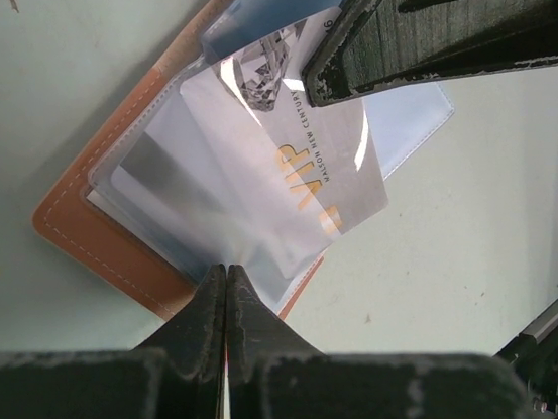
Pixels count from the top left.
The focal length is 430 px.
Distance of the spot at x=267, y=179 from camera < 22 centimetres?
Yes
Depth ordering question: the spot at x=144, y=198 in front of the spot at x=387, y=145 relative to the camera?
Yes
Along the viewing direction, how far away is the spot at x=255, y=226 in cm? A rough figure will do. Say it as you would aloud.
Fifteen centimetres
How far into the scene is the spot at x=267, y=191, counting from the camera in cm? A rough figure will do. Say it as you would aloud.
Fifteen centimetres
